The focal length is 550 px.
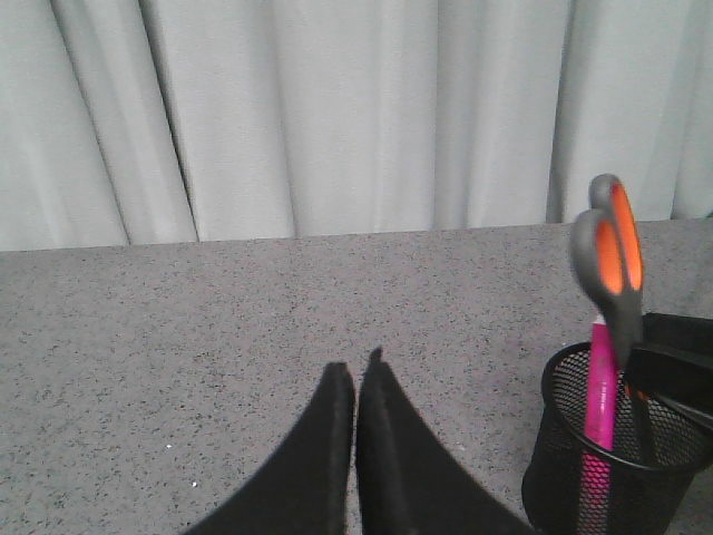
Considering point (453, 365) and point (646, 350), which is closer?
point (646, 350)

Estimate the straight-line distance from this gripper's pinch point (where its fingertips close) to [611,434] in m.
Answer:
0.217

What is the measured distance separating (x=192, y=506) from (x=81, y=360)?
17.4cm

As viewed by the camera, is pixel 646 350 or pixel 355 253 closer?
pixel 646 350

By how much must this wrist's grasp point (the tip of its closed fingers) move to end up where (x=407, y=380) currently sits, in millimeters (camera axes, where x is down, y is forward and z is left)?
(72, 312, -39)

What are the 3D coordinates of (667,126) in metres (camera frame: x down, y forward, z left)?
(-0.124, 0.581, -0.325)

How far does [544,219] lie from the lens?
0.645 metres

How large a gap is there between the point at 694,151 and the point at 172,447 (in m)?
0.632

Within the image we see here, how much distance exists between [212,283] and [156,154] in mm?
137

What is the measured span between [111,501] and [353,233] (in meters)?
0.361

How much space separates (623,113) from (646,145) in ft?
0.154

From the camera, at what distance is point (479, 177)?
0.604 metres

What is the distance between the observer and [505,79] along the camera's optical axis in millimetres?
537

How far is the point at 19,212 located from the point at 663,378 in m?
0.586

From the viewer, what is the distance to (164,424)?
394 mm

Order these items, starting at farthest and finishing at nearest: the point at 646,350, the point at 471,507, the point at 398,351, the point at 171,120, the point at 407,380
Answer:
the point at 171,120 → the point at 398,351 → the point at 407,380 → the point at 646,350 → the point at 471,507

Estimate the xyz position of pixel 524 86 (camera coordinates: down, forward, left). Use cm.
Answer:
(-15.8, 54.9, -16.6)

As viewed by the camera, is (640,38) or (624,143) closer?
(640,38)

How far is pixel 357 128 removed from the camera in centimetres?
56.6

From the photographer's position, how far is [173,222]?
0.582m

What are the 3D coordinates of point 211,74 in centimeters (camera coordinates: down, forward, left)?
(-15.6, 50.3, 13.3)

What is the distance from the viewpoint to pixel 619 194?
0.858ft

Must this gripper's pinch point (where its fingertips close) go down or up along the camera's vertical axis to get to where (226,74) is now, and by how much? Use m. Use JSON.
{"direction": "up", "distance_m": 0.190}

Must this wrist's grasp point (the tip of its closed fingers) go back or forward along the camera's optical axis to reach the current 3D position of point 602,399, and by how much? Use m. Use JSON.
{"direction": "forward", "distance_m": 0.165}

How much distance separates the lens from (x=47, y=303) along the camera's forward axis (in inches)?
19.99

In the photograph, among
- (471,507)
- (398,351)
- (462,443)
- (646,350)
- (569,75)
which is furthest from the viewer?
(569,75)

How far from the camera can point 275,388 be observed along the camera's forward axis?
42.1 cm
